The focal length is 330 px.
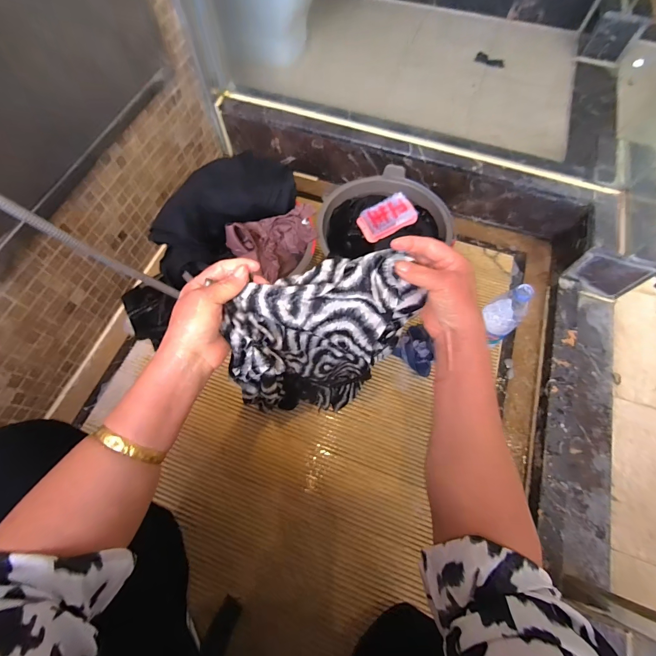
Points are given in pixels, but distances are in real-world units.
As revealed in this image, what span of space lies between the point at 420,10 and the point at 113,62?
1.303 meters

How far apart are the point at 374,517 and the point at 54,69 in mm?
929

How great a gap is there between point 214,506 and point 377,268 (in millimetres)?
545

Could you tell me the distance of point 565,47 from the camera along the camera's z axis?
3.891ft

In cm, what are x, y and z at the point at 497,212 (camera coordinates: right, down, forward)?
(43.9, -30.0, 85.0)

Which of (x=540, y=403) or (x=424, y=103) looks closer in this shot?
(x=540, y=403)

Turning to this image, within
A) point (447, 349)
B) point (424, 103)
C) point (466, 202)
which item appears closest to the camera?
point (447, 349)

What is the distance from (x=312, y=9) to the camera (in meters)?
1.216

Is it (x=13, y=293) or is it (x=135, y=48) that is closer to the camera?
(x=13, y=293)

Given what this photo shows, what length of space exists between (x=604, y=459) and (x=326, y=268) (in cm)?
71.2

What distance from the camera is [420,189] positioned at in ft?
2.272

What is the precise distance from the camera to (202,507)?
23.95 inches

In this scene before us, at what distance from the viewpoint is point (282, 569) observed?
0.584 meters

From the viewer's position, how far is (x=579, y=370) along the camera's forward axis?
2.401 ft

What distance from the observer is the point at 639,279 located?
2.369 feet

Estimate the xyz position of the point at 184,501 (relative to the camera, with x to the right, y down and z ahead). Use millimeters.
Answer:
(-268, 323, 604)

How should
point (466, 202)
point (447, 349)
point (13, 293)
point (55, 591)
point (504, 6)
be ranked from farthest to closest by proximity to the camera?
point (504, 6) → point (466, 202) → point (13, 293) → point (447, 349) → point (55, 591)

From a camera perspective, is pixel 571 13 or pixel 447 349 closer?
pixel 447 349

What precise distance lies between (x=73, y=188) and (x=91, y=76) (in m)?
0.194

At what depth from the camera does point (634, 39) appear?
3.578 ft

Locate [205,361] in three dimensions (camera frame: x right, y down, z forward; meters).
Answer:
(-0.122, 0.033, 0.325)

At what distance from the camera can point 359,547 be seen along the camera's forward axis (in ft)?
1.934

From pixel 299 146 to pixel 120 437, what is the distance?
847 mm
